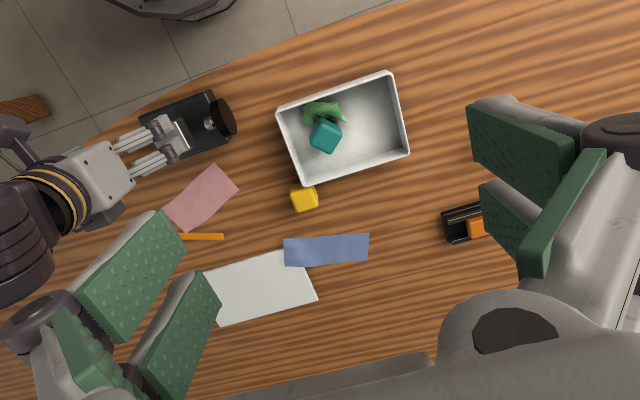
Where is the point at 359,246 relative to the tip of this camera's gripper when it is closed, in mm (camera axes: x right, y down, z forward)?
(91, 103, 671)

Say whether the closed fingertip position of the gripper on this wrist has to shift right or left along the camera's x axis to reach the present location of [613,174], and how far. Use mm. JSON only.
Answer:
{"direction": "right", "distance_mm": 47}

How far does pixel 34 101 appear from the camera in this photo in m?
1.30

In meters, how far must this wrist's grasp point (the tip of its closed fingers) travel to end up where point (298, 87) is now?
0.55

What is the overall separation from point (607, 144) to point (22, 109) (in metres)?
1.68

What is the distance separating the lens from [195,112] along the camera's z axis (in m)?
0.61

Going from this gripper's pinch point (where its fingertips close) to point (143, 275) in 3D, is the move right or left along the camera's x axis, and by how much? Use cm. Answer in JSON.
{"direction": "left", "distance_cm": 5.8}

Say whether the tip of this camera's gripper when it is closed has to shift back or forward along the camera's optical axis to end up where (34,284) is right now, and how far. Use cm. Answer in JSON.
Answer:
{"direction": "forward", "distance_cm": 11.7}

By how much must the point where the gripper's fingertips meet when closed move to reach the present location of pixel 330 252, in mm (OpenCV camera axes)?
(23, 118, 677)

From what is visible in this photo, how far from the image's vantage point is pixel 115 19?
1.23 metres

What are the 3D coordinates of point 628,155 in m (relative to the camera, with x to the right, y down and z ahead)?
(0.055, -0.008, 0.060)

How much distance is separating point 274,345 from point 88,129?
1.18 meters

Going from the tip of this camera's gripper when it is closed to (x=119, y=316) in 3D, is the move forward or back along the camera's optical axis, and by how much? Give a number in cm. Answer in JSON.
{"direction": "back", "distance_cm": 3.6}

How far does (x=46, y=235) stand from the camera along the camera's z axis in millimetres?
286

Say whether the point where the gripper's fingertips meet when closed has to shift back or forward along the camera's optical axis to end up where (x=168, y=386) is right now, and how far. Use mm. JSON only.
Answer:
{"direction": "back", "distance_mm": 25}

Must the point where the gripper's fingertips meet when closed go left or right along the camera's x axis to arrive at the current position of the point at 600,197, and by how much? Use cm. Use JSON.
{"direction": "right", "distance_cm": 4.1}

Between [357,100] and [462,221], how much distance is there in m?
0.36

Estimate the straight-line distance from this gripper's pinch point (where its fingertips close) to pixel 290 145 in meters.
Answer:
0.54

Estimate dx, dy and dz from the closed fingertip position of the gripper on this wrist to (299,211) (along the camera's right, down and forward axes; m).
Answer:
(-0.045, 0.017, 0.570)

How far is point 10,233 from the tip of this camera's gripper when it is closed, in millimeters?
237
